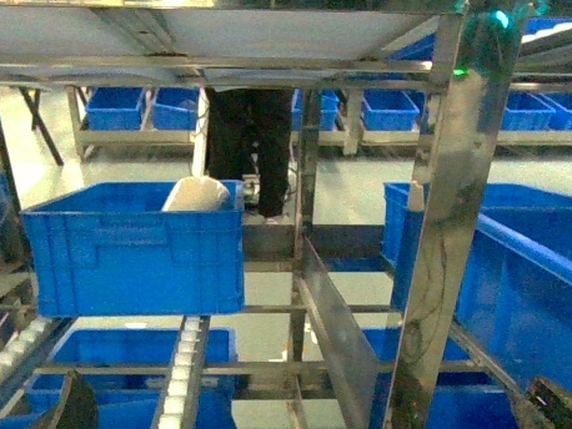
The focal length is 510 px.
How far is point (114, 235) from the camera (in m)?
0.72
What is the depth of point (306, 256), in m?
1.05
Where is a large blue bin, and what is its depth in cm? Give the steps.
Location: (111, 255)
Edge pixels: (33, 250), (241, 247)
Apparent size = √((241 − 33)² + (250 − 247)²) = 208 px
Real size ≈ 30.3 cm
Distance = focal length × real size ÷ apparent size = 510 × 30.3 ÷ 208 = 74.3 cm
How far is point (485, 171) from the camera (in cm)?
32.5
